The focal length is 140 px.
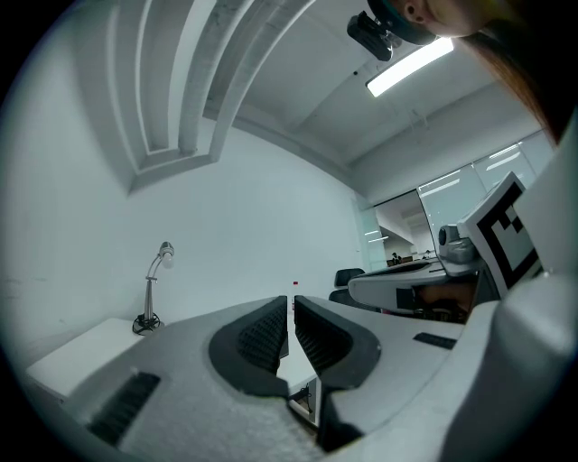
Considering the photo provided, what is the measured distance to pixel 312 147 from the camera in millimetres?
2208

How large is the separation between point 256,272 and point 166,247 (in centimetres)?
57.9

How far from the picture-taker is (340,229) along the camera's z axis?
164.7 centimetres

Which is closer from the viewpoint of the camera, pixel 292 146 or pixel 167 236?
pixel 167 236

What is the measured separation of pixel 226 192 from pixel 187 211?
307mm

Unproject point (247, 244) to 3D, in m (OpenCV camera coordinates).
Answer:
(-0.299, 0.097, 0.919)

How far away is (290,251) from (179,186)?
0.955 meters

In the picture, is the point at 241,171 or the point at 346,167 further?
the point at 346,167

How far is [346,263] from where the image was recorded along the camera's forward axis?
60.21 inches

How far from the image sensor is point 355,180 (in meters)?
2.968

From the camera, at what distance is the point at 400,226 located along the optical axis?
14.451 feet

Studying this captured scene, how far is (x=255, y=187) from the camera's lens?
3.598 feet

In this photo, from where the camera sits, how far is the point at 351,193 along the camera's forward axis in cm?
221.7

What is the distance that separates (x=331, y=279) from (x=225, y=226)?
1.100 m

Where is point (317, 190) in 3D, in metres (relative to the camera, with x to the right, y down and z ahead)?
(0.333, -0.480, 1.607)

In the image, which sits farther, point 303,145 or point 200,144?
point 303,145

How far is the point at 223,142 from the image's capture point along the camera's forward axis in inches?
31.49
